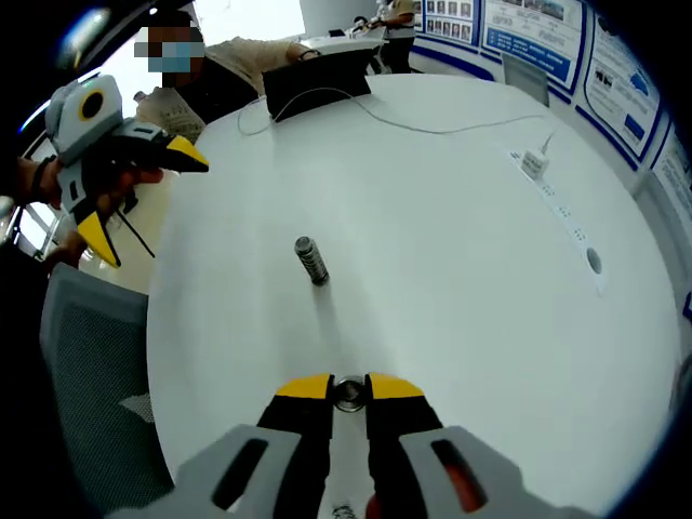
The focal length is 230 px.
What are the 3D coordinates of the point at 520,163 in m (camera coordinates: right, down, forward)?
(0.276, -0.168, 0.264)

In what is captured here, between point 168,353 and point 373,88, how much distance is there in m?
0.641

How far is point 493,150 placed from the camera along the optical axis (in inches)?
11.02

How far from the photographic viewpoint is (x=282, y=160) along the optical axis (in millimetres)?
299

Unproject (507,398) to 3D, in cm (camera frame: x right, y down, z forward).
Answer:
(13.3, 11.1, 13.5)

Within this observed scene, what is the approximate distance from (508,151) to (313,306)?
0.388 meters

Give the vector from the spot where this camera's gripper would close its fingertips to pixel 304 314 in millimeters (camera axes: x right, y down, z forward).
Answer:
(-44, -22, 64)

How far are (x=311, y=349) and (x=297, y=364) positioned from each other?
0.017 metres

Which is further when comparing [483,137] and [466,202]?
[483,137]

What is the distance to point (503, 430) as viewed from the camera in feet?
0.398

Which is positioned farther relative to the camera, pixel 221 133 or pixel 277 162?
pixel 221 133

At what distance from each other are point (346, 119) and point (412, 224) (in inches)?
10.24

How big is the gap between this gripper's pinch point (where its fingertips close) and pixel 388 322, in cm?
6.3

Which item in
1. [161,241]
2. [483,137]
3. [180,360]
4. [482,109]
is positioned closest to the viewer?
[180,360]

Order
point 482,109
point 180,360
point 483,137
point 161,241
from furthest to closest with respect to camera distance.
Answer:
point 482,109 > point 483,137 > point 161,241 > point 180,360

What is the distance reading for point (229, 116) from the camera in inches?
18.02

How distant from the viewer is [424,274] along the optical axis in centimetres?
19.6

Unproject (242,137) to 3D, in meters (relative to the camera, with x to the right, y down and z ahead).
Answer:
(-0.215, -0.259, 0.364)

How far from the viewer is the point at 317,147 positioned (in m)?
0.305

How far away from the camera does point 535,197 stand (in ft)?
0.756

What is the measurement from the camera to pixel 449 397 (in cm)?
14.5

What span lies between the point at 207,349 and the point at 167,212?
268mm

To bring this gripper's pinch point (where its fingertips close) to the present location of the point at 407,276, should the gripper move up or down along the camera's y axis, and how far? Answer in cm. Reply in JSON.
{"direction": "up", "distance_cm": 5.4}

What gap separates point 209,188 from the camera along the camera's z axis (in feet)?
0.965

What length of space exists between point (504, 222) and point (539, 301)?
3.86 inches

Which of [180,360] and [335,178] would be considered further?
[335,178]

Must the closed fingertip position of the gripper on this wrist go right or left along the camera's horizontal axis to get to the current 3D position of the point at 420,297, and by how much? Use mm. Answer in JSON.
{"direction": "right", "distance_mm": 55}
